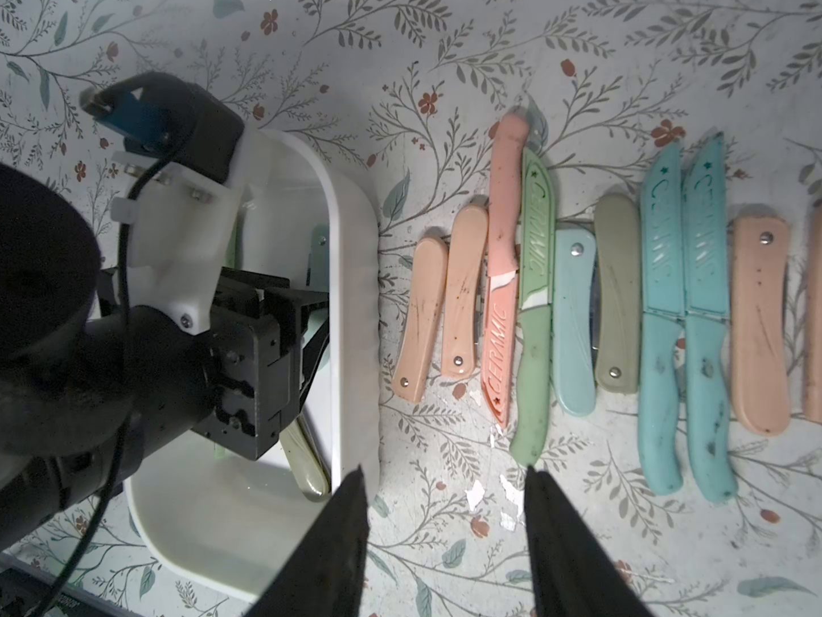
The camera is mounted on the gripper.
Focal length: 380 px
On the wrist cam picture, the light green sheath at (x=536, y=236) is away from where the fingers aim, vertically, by 0.3in up.
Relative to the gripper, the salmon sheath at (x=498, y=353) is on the right.
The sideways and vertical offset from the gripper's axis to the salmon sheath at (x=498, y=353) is 1.0in right and 2.1in down.
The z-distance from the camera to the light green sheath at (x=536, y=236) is 8.6in.
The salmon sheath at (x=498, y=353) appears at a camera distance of 9.0in.
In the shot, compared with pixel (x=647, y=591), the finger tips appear higher.
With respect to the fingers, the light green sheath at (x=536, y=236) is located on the right.
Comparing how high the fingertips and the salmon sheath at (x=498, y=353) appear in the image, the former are lower.
